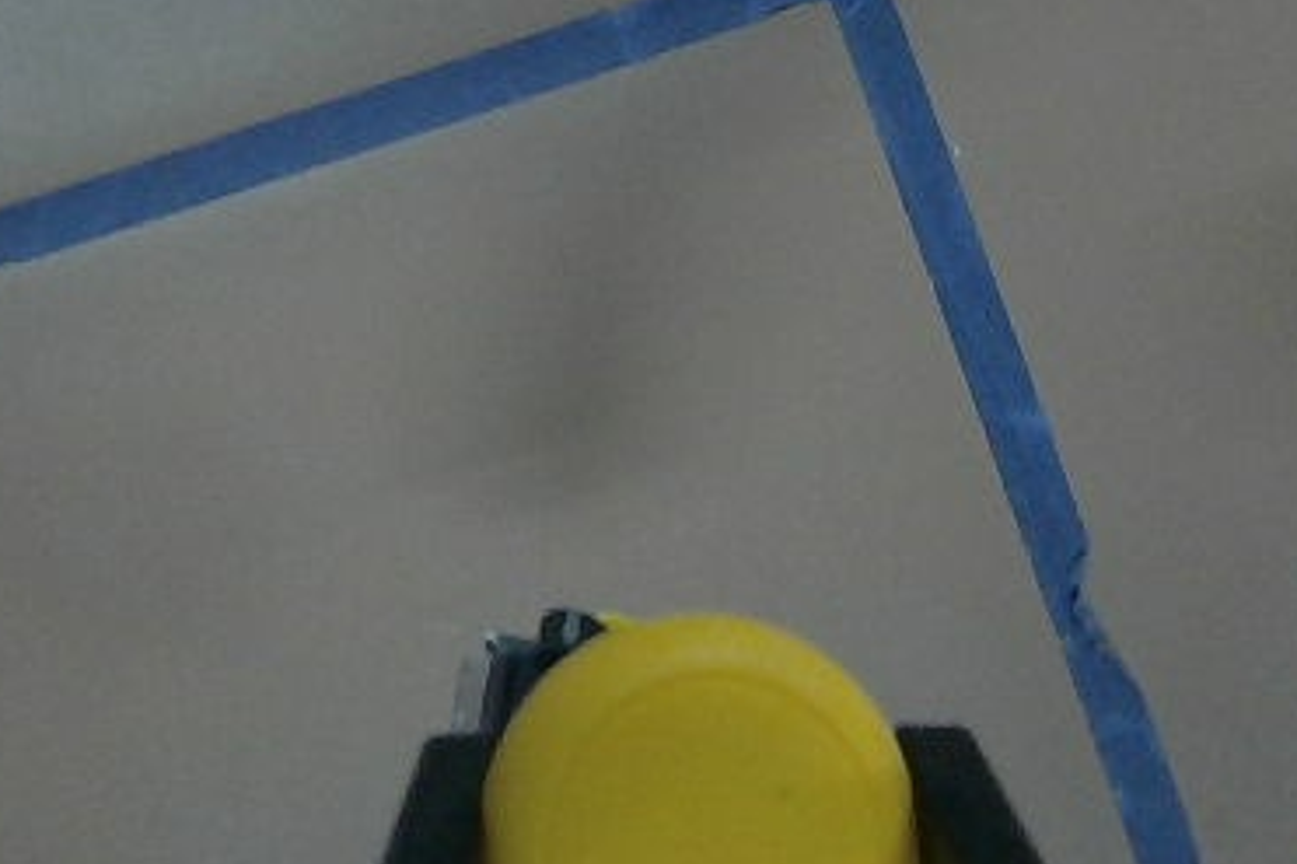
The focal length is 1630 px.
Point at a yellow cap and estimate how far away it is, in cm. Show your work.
Location: (697, 799)
Edges: (487, 851), (914, 851)
Span in the image = 914 - 487 = 427 px
Real span: about 3.7 cm
Distance = focal length * real span / span in the image = 1630 * 3.7 / 427 = 14.1 cm
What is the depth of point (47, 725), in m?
0.266
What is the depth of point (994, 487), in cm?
26.6
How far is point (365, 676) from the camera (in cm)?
26.6
